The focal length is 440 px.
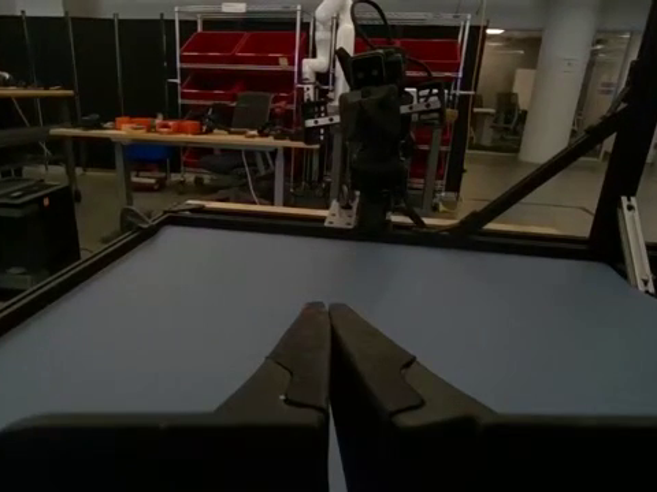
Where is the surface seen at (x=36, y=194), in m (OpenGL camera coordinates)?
(-1.516, 0.267, -2.173)

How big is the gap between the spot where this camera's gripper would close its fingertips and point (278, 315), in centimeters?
39.6

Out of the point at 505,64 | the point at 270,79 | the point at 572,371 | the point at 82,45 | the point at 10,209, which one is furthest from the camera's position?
the point at 505,64

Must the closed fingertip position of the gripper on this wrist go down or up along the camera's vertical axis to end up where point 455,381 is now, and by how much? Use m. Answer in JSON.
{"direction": "down", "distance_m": 0.101}

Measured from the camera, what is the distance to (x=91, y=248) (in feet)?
9.280

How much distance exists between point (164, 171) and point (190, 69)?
113.2cm

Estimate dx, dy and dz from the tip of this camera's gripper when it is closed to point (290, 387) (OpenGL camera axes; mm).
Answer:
(-7, -1, 45)

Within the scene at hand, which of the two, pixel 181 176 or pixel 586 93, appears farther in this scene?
pixel 586 93

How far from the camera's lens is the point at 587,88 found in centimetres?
541.5

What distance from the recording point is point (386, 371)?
7.1 cm

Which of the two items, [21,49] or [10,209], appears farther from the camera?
[21,49]

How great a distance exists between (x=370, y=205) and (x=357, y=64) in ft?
0.795

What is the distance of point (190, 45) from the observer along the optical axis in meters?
4.052

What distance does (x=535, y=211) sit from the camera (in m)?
3.857

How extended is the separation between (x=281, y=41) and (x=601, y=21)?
3.735 m

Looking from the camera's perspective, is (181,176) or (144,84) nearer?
(144,84)

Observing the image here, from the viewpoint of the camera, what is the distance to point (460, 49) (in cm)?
410.6

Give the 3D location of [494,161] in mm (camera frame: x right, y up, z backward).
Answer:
(1987, 1013, -5506)

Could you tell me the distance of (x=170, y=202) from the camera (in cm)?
393.8

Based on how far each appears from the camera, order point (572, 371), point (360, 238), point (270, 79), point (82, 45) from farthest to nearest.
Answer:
point (82, 45) > point (270, 79) > point (360, 238) > point (572, 371)

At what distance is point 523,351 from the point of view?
0.458 meters

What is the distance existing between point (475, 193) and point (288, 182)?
217.1 cm

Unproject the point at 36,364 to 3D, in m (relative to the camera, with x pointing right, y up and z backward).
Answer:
(-0.264, -0.107, -0.377)

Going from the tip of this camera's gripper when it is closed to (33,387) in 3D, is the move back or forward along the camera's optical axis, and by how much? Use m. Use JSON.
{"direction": "forward", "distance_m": 0.237}

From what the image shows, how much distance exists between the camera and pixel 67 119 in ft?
12.180

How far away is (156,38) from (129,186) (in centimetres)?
184.8

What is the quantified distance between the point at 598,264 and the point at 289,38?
3.776 meters
